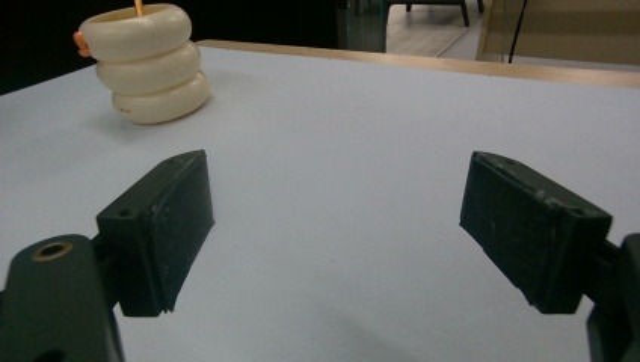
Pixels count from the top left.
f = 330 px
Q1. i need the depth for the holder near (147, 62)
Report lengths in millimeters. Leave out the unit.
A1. 305

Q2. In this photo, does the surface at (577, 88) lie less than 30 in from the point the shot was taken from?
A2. Yes

